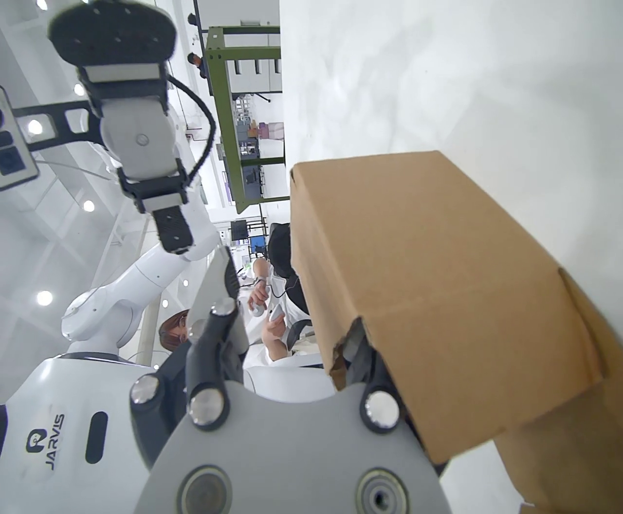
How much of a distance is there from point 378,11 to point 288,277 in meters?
0.83

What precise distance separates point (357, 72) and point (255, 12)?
1.41 m

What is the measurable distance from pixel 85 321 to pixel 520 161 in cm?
67.5

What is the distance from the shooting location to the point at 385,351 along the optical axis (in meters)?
0.06

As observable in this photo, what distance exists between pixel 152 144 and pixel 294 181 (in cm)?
12.6

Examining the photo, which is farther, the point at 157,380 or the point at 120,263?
the point at 120,263

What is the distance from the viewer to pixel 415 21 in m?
0.11

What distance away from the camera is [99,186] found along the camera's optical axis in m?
4.29

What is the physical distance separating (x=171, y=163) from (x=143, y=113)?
3.7cm

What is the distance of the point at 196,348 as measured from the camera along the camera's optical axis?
0.07 metres

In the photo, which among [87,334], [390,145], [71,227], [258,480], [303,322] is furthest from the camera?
[71,227]

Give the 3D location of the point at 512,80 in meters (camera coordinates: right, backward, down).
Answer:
(0.074, -0.077, -0.059)

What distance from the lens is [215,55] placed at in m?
0.66

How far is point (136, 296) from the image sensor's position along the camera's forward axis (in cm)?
49.7

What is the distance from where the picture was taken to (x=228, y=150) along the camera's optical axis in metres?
0.86

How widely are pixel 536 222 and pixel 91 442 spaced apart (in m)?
0.55

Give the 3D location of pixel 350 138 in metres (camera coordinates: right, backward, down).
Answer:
(0.040, -0.221, -0.100)

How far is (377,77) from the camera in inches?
6.24

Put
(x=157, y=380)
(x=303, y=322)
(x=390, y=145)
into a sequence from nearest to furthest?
1. (x=157, y=380)
2. (x=390, y=145)
3. (x=303, y=322)

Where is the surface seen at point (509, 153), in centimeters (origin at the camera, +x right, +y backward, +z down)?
(7.8, -8.4, -3.4)

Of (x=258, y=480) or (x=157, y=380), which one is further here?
(x=157, y=380)

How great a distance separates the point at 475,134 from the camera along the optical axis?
0.10 meters

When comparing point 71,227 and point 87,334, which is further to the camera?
point 71,227
